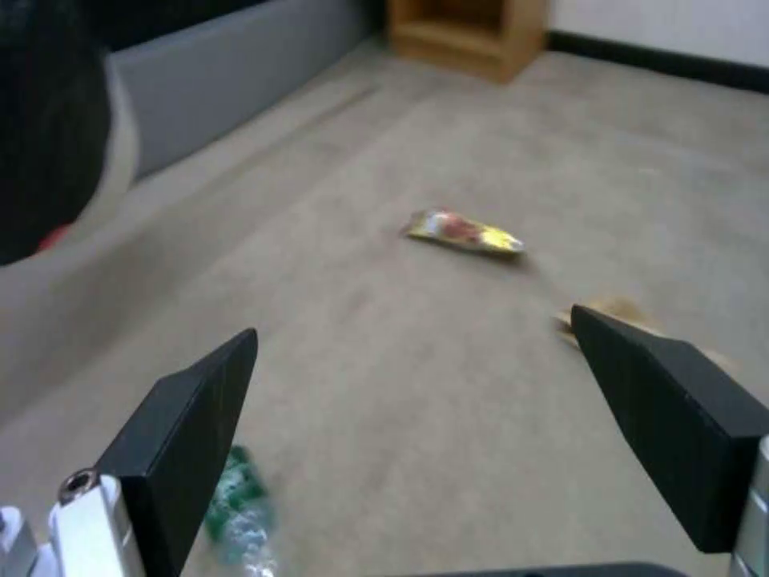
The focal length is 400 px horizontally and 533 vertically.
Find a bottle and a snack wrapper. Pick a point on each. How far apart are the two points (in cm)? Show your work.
Bottle: pixel (240, 506), depth ~ 34.1 cm
Snack wrapper: pixel (465, 232), depth ~ 64.1 cm
Difference across the image ~ 32.9 cm
Depth difference = 64.1 - 34.1 = 30.0 cm
Straight-line distance = sqrt(difference across the image**2 + depth difference**2) = sqrt(32.9**2 + 30.0**2) = 44.5 cm
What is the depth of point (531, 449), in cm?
42.5
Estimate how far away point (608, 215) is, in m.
0.695
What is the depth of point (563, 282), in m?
0.589
